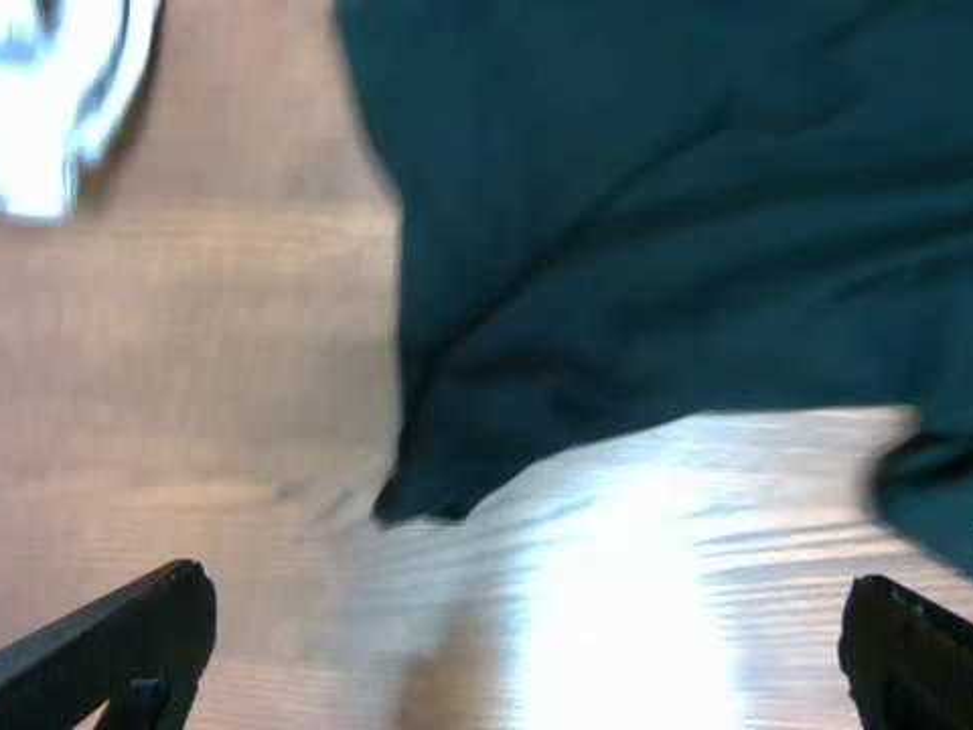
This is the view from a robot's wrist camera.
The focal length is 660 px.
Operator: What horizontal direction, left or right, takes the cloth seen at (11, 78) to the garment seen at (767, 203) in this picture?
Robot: Right
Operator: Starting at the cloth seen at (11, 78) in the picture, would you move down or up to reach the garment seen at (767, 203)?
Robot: Down
